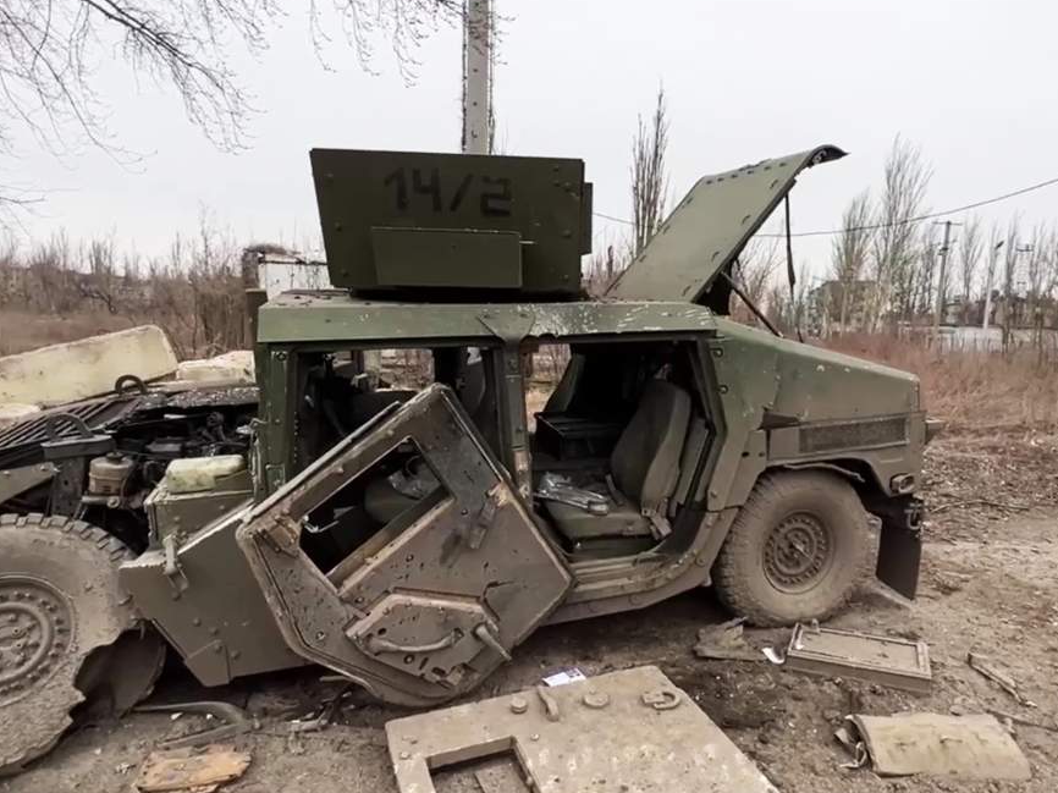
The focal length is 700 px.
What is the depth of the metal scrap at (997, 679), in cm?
327.0
